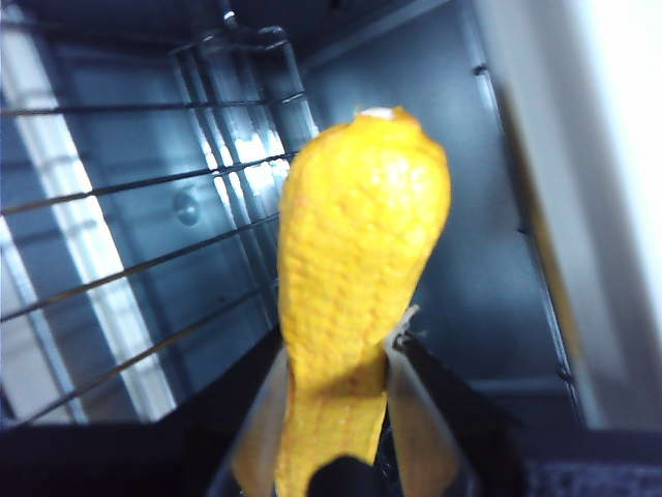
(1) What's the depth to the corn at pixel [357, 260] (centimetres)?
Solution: Approximately 9.7 centimetres.
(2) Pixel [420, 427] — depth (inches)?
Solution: Approximately 3.2 inches.
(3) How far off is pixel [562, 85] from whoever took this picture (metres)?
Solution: Approximately 0.089 metres.
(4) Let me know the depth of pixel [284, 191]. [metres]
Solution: Approximately 0.098 metres.
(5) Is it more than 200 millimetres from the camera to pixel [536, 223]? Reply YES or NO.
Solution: NO.
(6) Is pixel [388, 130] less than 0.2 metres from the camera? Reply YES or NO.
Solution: YES.
